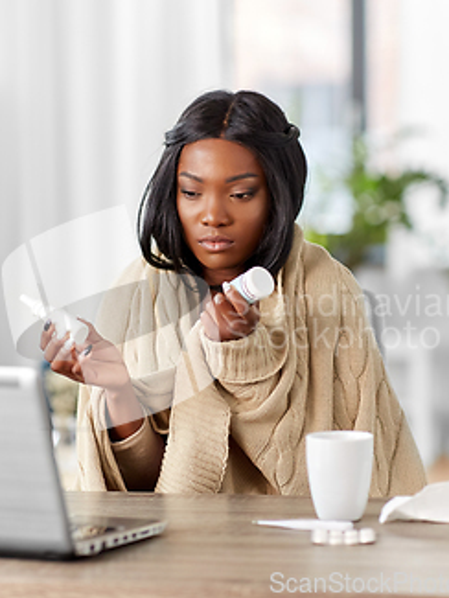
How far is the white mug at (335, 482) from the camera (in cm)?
236.2
